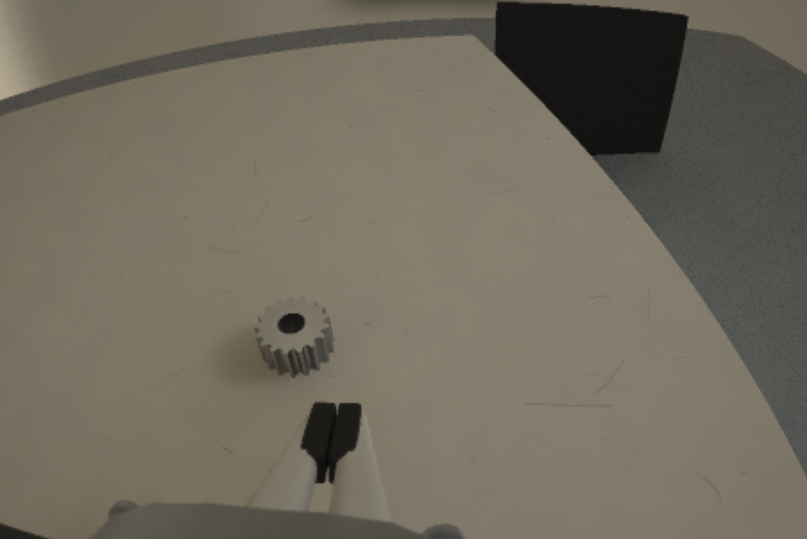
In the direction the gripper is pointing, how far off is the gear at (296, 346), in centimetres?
6.7 cm
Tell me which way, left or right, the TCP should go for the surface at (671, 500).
right
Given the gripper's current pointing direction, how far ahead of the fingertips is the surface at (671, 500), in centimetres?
1.5 cm
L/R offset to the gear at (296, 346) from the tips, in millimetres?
left by 22 mm
